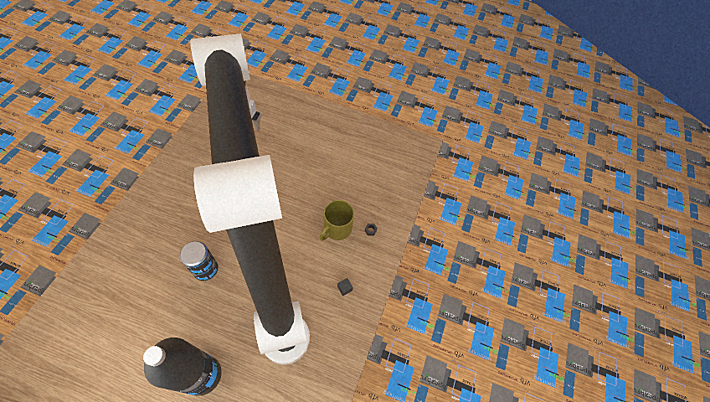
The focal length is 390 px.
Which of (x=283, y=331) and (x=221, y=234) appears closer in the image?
(x=283, y=331)

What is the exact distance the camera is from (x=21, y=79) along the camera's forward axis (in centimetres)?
212.4

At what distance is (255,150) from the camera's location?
0.581 metres

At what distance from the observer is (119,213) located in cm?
111.6

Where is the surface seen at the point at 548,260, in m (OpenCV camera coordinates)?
(0.904, 0.275, 1.810)

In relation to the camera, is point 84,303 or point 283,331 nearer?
point 283,331

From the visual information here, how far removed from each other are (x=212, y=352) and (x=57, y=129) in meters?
1.721

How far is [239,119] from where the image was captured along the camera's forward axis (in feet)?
1.992

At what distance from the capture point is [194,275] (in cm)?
100.7

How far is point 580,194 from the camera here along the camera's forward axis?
6.586 feet

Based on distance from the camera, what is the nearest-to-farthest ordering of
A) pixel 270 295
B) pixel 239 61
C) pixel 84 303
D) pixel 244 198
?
pixel 244 198 < pixel 270 295 < pixel 239 61 < pixel 84 303

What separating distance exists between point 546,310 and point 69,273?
174.2 centimetres

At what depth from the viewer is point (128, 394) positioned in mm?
894

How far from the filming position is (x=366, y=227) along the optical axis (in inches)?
44.51

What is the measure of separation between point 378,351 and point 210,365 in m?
0.858

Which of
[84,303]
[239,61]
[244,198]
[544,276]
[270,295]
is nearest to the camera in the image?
[244,198]

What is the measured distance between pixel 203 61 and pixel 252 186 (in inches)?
15.65

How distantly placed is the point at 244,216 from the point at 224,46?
0.426 meters

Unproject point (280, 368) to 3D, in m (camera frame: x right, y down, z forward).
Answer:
(-0.180, 0.408, 0.943)

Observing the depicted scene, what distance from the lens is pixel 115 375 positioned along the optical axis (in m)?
0.911

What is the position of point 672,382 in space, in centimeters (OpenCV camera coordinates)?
(129.2, 73.7, 157.7)

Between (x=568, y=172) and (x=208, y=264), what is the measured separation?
6.215 feet

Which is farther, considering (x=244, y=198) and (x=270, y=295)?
(x=270, y=295)
